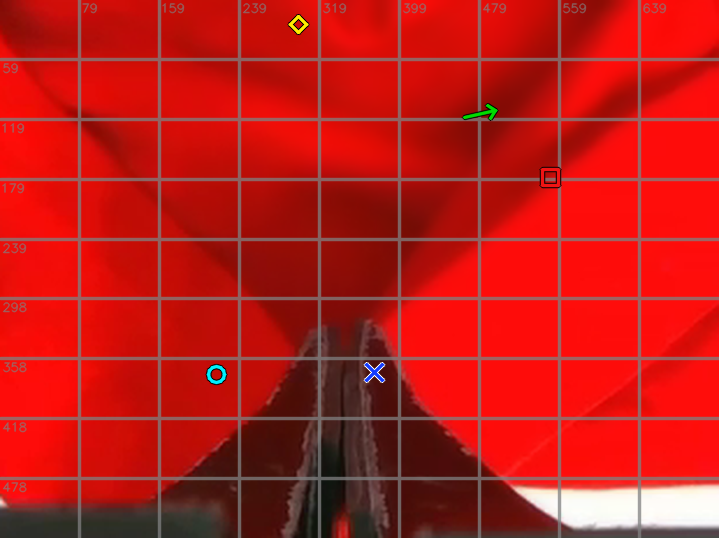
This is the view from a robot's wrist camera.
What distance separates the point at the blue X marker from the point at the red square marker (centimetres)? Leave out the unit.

7.6

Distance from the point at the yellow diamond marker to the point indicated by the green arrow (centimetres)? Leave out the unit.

4.7

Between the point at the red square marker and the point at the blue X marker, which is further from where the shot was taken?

point at the red square marker

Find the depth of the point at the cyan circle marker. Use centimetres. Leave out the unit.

17.9

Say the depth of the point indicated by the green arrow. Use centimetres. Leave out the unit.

18.9

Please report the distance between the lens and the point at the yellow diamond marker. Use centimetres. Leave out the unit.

16.6

